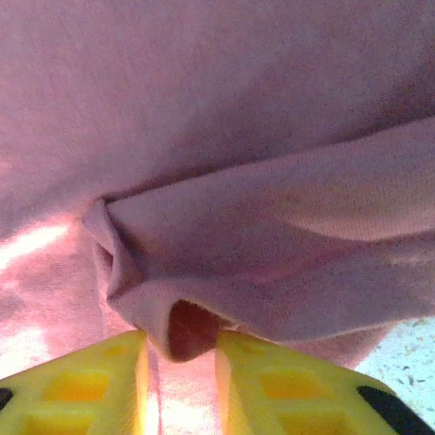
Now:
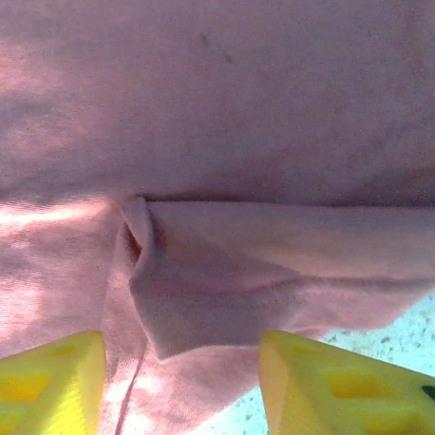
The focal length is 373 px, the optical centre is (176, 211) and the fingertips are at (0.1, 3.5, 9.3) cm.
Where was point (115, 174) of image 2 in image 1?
[68, 181]
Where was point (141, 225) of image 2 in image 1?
[104, 232]
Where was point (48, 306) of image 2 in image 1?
[58, 343]
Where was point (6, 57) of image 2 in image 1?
out of view
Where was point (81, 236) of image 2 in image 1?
[63, 260]
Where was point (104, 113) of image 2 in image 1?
[39, 114]
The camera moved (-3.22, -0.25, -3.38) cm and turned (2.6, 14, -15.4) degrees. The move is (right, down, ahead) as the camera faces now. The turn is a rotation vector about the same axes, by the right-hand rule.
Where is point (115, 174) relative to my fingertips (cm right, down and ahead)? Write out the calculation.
Same point in image 1: (68, 181)
Lens distortion: small
With the camera's turn undone = (68, 181) rotated by (-2.6, -14, 15.4) degrees = (-27, 152)
Parallax in x = -27 - 115 = -142 px
Pixels from centre = -27 - 176 = -203 px
Depth = (focal length * move right - pixels from centre * move ahead) / parallax = (373 * (-3.22) - (-203) * (-3.38)) / (-142) = (-1201.06 - 686.14) / (-142) = -1887.2 / (-142) = 13.3 cm
Right of the camera = (x - centre x) * depth / focal length = (115 - 176) * 13.3 / 373 = -2.2 cm
Down from the camera = (y - centre y) * depth / focal length = (174 - 211) * 13.3 / 373 = -1.3 cm
Offset = (right, down, depth) - fingertips = (-2.2, -1.3, 13.3) - (0.1, 3.5, 9.3) = (-2.3, -4.8, 4.0) cm
If I closed now, would that point be between the fingertips? no
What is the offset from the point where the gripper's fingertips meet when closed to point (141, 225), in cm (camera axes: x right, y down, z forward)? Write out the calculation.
Same point in image 1: (104, 232)
Lens distortion: small
With the camera's turn undone = (104, 232) rotated by (-2.6, -14, 15.4) degrees = (-2, 217)
Parallax in x = -2 - 141 = -143 px
Pixels from centre = -2 - 176 = -178 px
Depth = (focal length * move right - pixels from centre * move ahead) / parallax = (373 * (-3.22) - (-178) * (-3.38)) / (-143) = (-1201.06 - 601.64) / (-143) = -1802.7 / (-143) = 12.6 cm
Right of the camera = (x - centre x) * depth / focal length = (141 - 176) * 12.6 / 373 = -1.2 cm
Down from the camera = (y - centre y) * depth / focal length = (225 - 211) * 12.6 / 373 = 0.5 cm
Offset = (right, down, depth) - fingertips = (-1.2, 0.5, 12.6) - (0.1, 3.5, 9.3) = (-1.3, -3.0, 3.3) cm
If I closed now, would that point be between the fingertips? no
